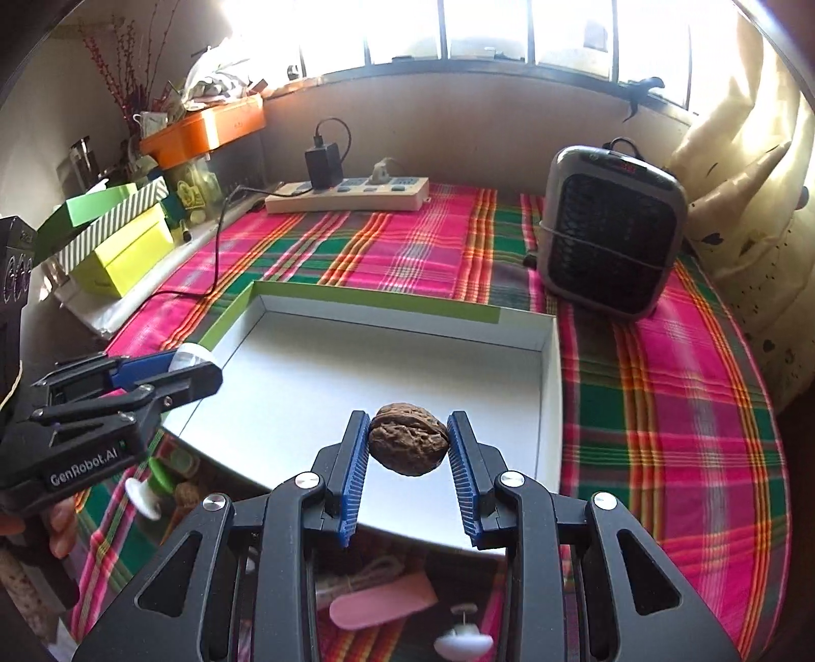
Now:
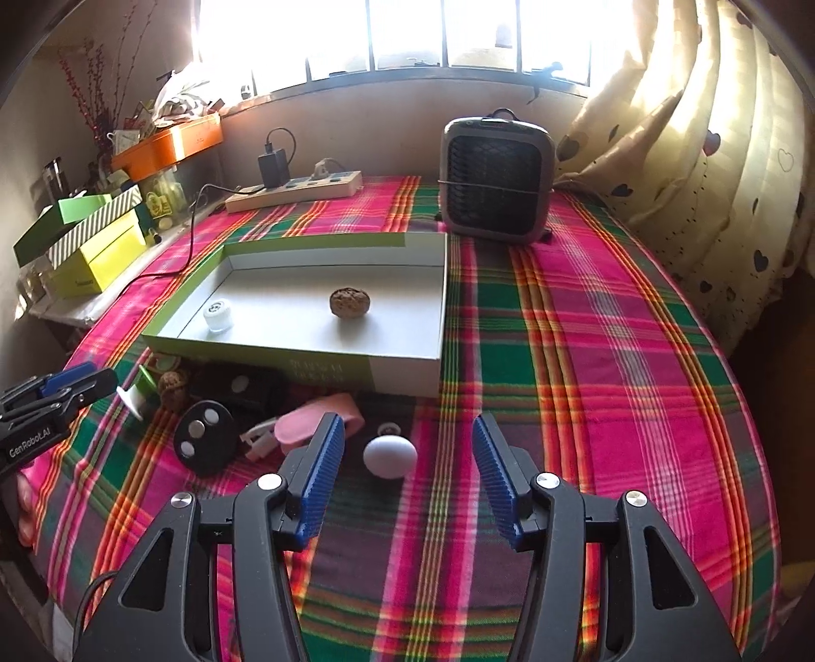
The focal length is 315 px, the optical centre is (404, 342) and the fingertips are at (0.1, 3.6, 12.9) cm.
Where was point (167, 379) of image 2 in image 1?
[184, 495]
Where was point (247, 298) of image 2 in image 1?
[282, 364]
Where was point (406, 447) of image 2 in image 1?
[483, 644]
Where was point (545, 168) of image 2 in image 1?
[677, 236]
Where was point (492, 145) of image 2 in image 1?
[618, 194]
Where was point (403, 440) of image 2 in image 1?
[479, 635]
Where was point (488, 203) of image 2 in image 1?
[600, 268]
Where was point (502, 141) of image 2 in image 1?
[631, 192]
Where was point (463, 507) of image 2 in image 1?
out of view
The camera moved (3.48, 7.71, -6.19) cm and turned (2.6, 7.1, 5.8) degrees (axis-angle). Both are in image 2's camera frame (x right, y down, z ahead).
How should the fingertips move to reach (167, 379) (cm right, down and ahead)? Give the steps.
Match in image 1: (184, 495)
Lens distortion: too large to triangulate
Depth ≈ 17.0 cm
Right of the camera ≈ -16.4 cm
Down from the camera ≈ 2.6 cm
From the fingertips = (right, down, depth) − fingertips = (-16.4, 2.6, 17.0) − (0.1, 3.6, 12.9) = (-16.5, -1.0, 4.1) cm
Between the fingers? no
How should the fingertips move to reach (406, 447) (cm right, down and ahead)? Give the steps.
Match in image 1: (483, 644)
Lens distortion: too large to triangulate
Depth ≈ 14.2 cm
Right of the camera ≈ 0.1 cm
Down from the camera ≈ 4.9 cm
From the fingertips = (right, down, depth) − fingertips = (0.1, 4.9, 14.2) − (0.1, 3.6, 12.9) = (0.0, 1.3, 1.3) cm
Between the fingers? maybe
